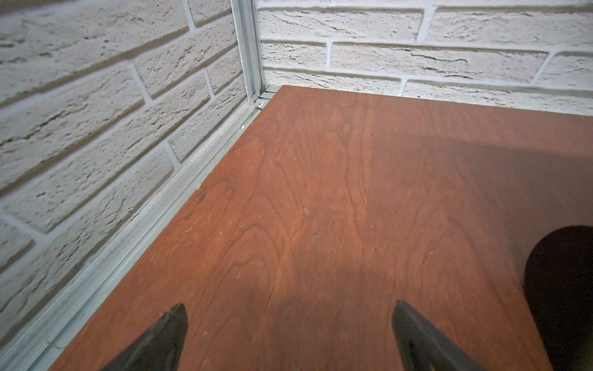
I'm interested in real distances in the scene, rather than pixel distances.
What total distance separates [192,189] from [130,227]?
0.077 m

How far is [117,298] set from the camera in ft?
0.588

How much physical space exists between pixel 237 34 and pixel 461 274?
0.430 meters

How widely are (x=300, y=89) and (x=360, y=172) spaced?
0.236 meters

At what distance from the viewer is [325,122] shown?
33.3 centimetres

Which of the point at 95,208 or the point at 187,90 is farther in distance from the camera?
the point at 187,90

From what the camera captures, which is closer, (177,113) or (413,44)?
(177,113)

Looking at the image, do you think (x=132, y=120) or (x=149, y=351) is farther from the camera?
(x=132, y=120)

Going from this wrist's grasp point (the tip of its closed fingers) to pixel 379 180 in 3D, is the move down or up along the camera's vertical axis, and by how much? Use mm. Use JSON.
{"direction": "up", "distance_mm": 62}

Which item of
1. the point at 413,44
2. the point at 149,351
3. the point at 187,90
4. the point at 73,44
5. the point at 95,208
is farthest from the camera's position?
the point at 413,44

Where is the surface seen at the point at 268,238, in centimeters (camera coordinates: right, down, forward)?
(-2.3, 4.2, 20.1)

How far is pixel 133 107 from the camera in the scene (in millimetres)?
226

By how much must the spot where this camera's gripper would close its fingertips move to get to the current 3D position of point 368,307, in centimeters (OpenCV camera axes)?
(5.7, 3.1, 6.0)

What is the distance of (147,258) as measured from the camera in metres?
0.201

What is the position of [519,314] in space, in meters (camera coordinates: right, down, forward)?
(0.161, 0.082, 0.147)

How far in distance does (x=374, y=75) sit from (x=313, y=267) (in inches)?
14.52

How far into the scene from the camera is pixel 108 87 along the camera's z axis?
0.651 feet

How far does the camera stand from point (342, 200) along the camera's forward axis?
0.225 metres

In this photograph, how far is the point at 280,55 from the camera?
0.423 metres

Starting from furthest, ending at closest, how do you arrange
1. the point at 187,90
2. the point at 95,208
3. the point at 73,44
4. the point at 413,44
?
the point at 413,44
the point at 187,90
the point at 95,208
the point at 73,44

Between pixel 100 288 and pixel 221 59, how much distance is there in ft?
1.077

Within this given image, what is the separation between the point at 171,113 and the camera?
272 millimetres

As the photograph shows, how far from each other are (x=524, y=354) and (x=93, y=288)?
34.6 centimetres

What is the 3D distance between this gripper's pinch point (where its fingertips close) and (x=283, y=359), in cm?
7.0

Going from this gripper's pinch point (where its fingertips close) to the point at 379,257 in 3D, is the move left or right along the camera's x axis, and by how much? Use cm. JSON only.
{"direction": "right", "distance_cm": 7.6}

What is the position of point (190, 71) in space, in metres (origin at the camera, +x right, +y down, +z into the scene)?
(-0.142, -0.156, 0.290)

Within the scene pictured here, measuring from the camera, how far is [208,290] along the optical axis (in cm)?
17.3
